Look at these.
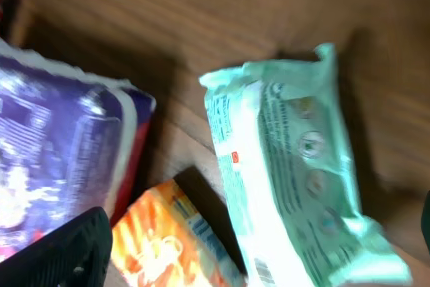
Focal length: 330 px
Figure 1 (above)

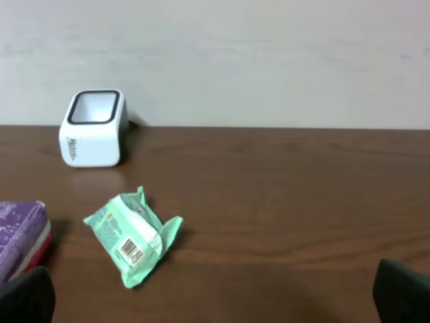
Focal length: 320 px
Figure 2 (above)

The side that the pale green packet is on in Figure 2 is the left.
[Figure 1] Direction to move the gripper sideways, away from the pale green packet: left.
